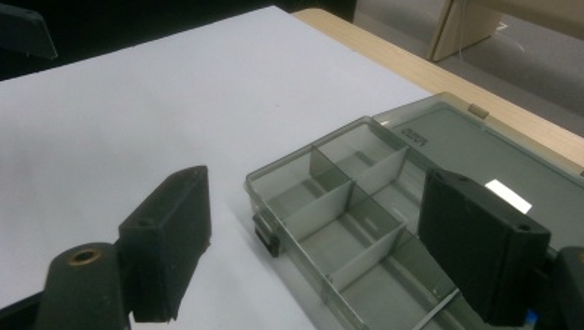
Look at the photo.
Input: How far back from the lens is the spot at pixel (291,150)?
Output: 32.2cm
Input: Please tell me whether the spot at pixel (43,196) or the spot at pixel (504,320) is farther from the camera.
Output: the spot at pixel (43,196)
Input: Now determine: the spot at pixel (307,122) or the spot at pixel (381,191), which is farther from the camera?
Output: the spot at pixel (307,122)
Input: Out of the spot at pixel (309,193) and the spot at pixel (309,83), which is closer in?
Output: the spot at pixel (309,193)
Input: Estimate, in the real 3D scene, the distance from the spot at pixel (291,150) to the spot at pixel (43,196).
Output: 22.5cm
